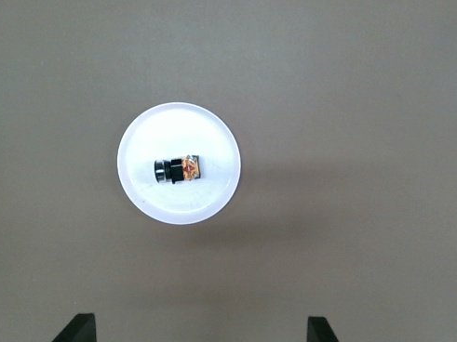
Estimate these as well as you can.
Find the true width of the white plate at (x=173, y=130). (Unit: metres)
0.184m
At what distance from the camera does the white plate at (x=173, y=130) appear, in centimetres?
53.7cm
